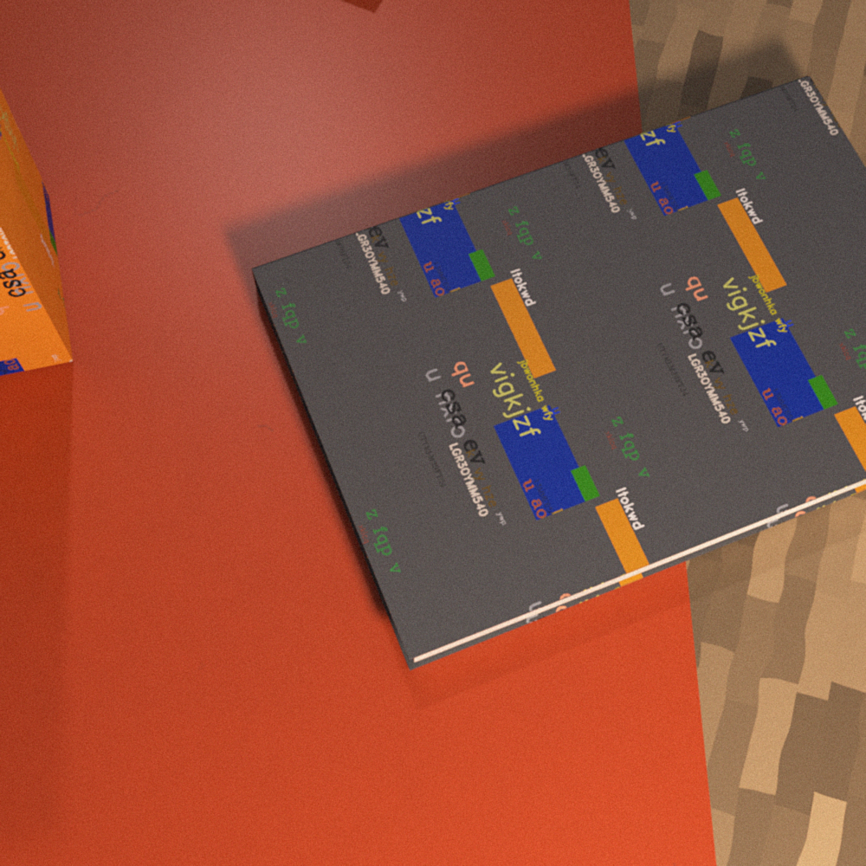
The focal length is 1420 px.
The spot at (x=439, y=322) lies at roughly 42.7 cm from the camera.
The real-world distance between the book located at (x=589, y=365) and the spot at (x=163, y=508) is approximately 13.3 cm.
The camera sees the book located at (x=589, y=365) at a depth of 42.2 cm.
